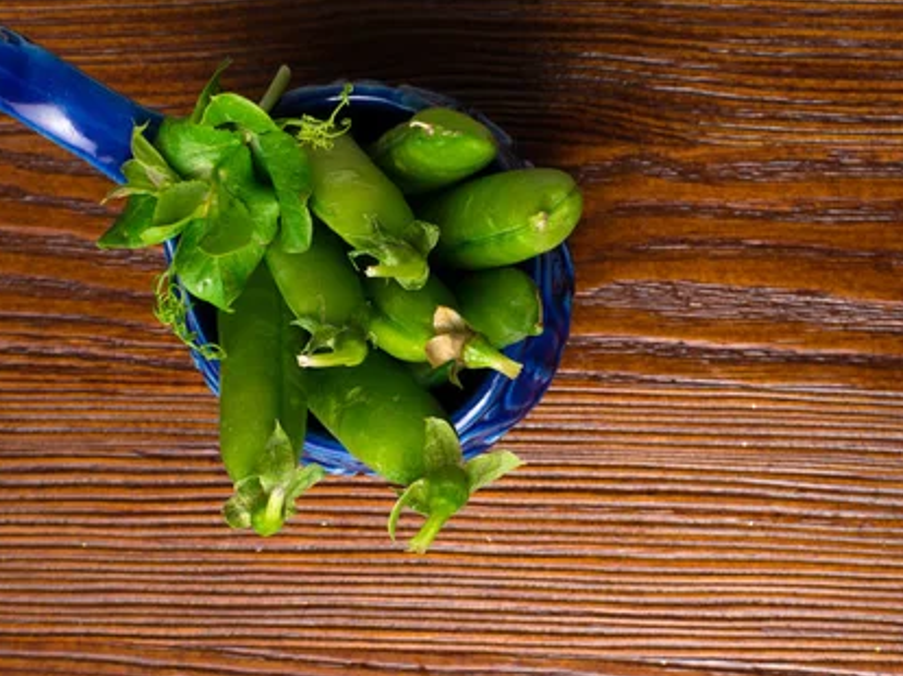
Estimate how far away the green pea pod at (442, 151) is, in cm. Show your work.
Edges: (390, 178), (480, 122)
True span ~ 4.2 cm
Span in the image = sqrt((480 - 390)**2 + (178 - 122)**2) = 106 px
Focal length ~ 1260 px
Distance = focal length * true span / span in the image = 1260 * 4.2 / 106 = 49.9 cm
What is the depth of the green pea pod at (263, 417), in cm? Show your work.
Edges: (257, 269), (277, 532)
True span ~ 9.9 cm
Span in the image = sqrt((277 - 257)**2 + (532 - 269)**2) = 264 px
Distance = focal length * true span / span in the image = 1260 * 9.9 / 264 = 47.2 cm
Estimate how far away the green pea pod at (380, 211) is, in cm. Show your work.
Edges: (307, 148), (428, 277)
True span ~ 6.5 cm
Span in the image = sqrt((428 - 307)**2 + (277 - 148)**2) = 177 px
Distance = focal length * true span / span in the image = 1260 * 6.5 / 177 = 46.3 cm
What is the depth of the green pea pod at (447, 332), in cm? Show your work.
Edges: (376, 345), (520, 363)
True span ~ 5.3 cm
Span in the image = sqrt((520 - 376)**2 + (363 - 345)**2) = 145 px
Distance = focal length * true span / span in the image = 1260 * 5.3 / 145 = 46.1 cm
